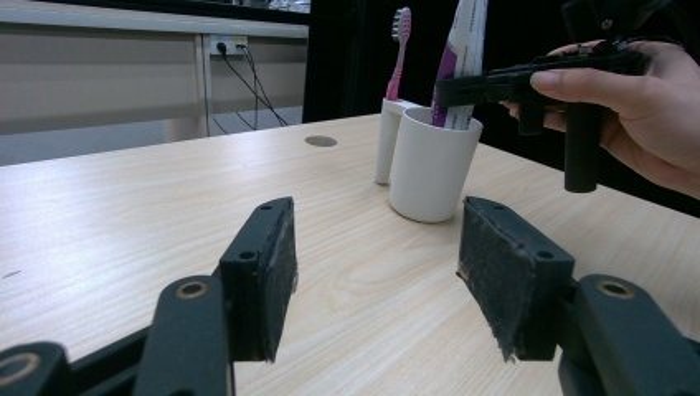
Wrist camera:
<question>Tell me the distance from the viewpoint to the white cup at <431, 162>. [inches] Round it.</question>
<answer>Somewhere near 13 inches.</answer>
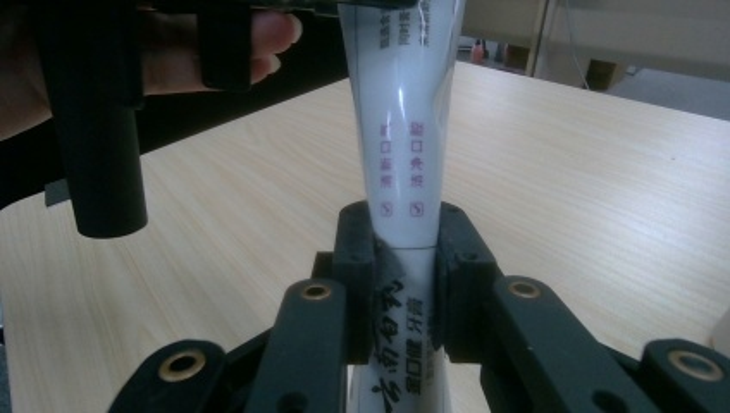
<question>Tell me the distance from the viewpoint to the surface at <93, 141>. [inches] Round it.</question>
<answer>Somewhere near 6 inches.</answer>
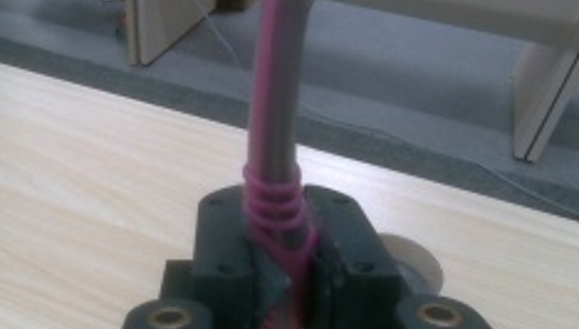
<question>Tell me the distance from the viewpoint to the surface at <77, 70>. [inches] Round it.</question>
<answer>Somewhere near 63 inches.</answer>
